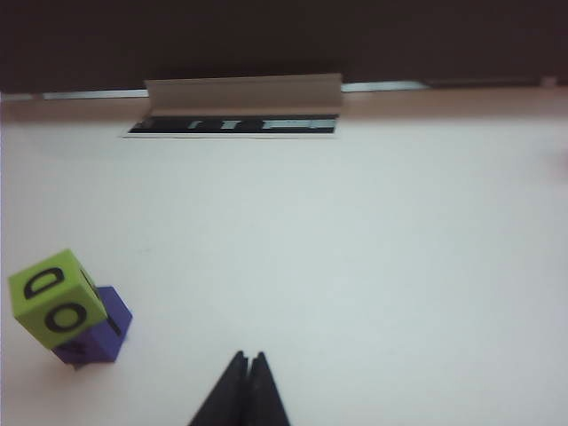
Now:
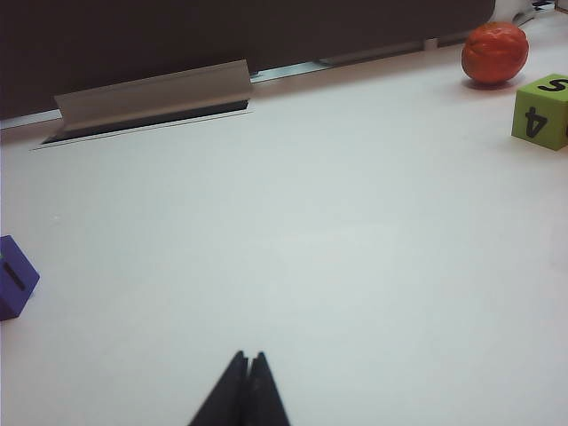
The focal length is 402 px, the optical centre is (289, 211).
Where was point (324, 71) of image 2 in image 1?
[422, 93]
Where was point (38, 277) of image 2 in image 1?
[131, 316]
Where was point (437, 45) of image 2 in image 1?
[557, 83]
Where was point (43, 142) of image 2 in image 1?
[130, 130]
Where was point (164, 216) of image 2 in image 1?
[248, 269]
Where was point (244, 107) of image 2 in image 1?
[331, 130]
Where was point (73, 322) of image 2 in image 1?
[164, 386]
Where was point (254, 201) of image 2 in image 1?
[338, 274]
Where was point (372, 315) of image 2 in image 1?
out of view
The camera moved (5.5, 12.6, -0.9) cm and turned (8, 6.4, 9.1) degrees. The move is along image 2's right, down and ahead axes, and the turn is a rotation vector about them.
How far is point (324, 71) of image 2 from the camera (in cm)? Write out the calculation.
In image 1: (422, 93)
Lens distortion: small
Corrected for the turn = (422, 93) rotated by (-8, -6.4, -9.1) degrees = (356, 139)
Disparity in y = 139 - 71 = 68 px
Pixels from centre = 139 - 211 = -72 px
Depth = (focal length * move down - pixels from centre * move ahead) / disparity = (402 * 12.6 - (-72) * (-0.9)) / 68 = (5065.2 - 64.8) / 68 = 5000.4 / 68 = 73.5 cm
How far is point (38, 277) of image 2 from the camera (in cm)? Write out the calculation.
In image 1: (131, 316)
Lens distortion: small
Corrected for the turn = (131, 316) rotated by (-8, -6.4, -9.1) degrees = (92, 416)
Disparity in y = 416 - 277 = 139 px
Pixels from centre = 416 - 211 = 205 px
Depth = (focal length * move down - pixels from centre * move ahead) / disparity = (402 * 12.6 - 205 * (-0.9)) / 139 = (5065.2 - (-184.5)) / 139 = 5249.7 / 139 = 37.8 cm
